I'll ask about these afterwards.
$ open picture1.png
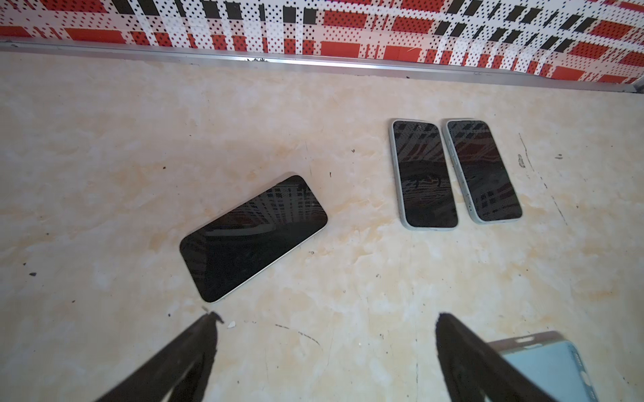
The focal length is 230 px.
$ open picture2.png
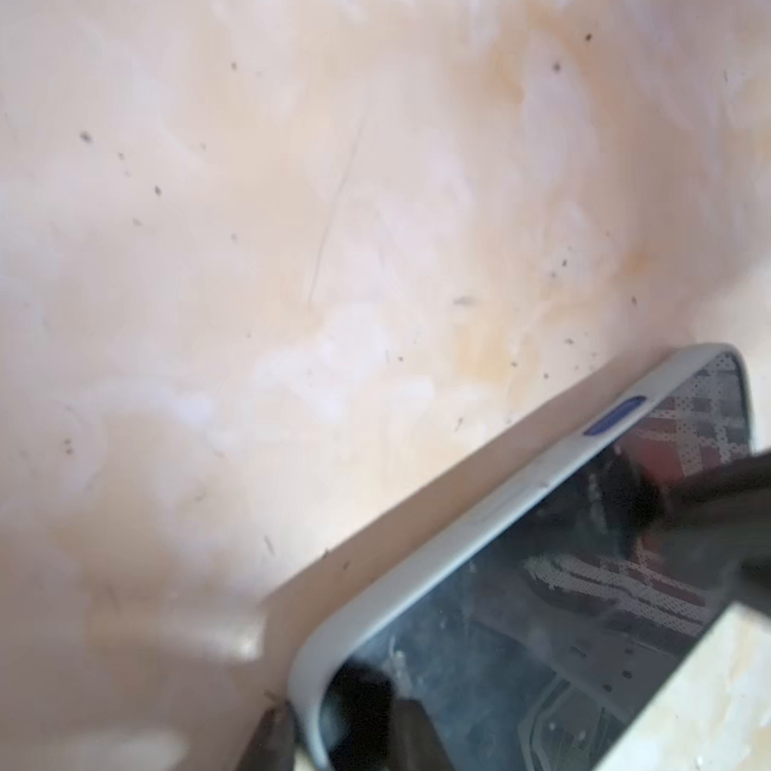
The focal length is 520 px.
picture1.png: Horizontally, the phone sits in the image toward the right.
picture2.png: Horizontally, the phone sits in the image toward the right.
